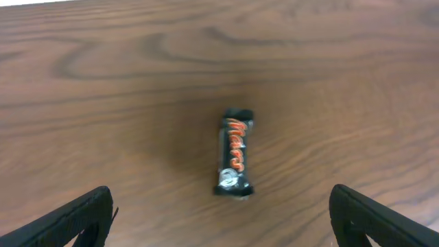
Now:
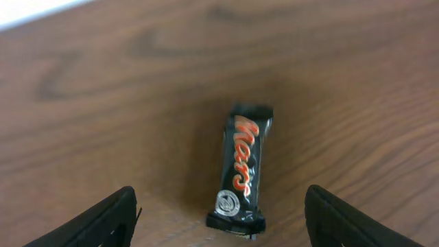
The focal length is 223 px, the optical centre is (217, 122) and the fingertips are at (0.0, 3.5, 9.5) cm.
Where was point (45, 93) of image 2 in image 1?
[60, 72]
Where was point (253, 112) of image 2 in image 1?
[240, 115]
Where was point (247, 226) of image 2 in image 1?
[241, 191]
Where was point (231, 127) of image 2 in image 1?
[226, 125]
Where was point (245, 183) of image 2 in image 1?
[239, 163]
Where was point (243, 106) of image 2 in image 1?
[232, 110]
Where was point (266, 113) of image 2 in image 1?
[249, 116]
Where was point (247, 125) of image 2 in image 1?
[238, 124]
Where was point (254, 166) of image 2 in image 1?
[244, 153]
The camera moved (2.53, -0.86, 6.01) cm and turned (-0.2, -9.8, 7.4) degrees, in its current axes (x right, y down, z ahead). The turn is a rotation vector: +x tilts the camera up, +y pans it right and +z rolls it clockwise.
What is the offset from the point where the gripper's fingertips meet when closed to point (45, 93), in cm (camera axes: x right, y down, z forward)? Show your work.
Same point in image 1: (60, 72)
Lens distortion: small
Without the rotation = (60, 72) rotated by (0.2, 9.8, -7.4) degrees = (107, 92)
Parallax in x = 107 - 45 = 62 px
Pixels from centre = 107 - 217 = -110 px
Depth = (focal length × move right - pixels from centre × move ahead) / parallax = (223 × 2.53 - (-110) × 6.01) / 62 = (564.19 - (-661.1)) / 62 = 1225.29 / 62 = 19.8 cm
Right of the camera ≈ -15.5 cm
Down from the camera ≈ -2.6 cm
From the fingertips = (right, down, depth) - fingertips = (-15.5, -2.6, 19.8) - (0.0, 3.5, 9.5) = (-15.5, -6.1, 10.3) cm
Between the fingers? no
